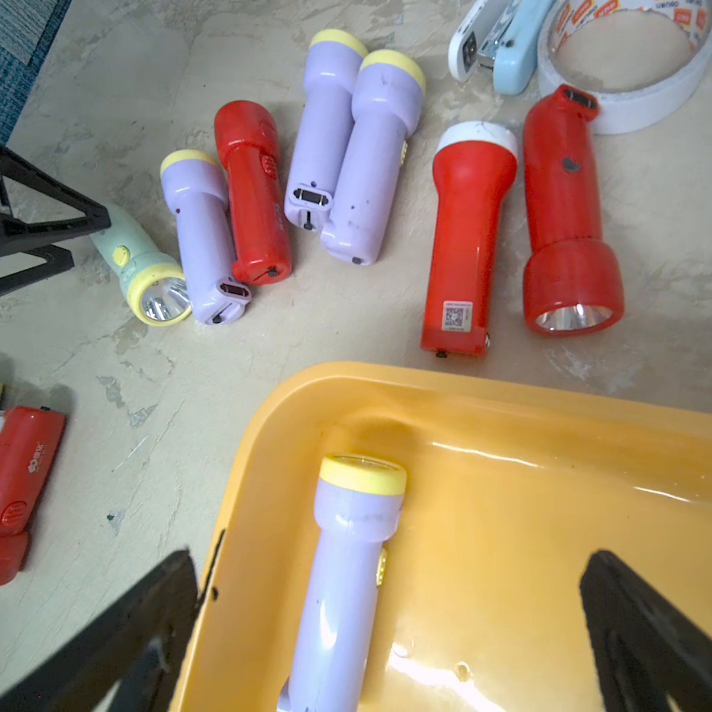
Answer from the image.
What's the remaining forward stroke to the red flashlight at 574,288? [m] 0.118 meters
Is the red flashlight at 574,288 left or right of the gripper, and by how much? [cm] Right by 8.4 centimeters
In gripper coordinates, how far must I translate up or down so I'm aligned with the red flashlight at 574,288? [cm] Up by 3.0 centimeters
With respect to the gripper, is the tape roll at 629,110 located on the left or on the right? Right
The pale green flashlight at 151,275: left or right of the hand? Left
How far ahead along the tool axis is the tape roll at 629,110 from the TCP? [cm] 19.0 centimeters
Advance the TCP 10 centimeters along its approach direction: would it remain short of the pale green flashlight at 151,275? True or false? True
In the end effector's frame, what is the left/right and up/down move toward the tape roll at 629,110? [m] Right by 0.128 meters, then up by 0.101 meters
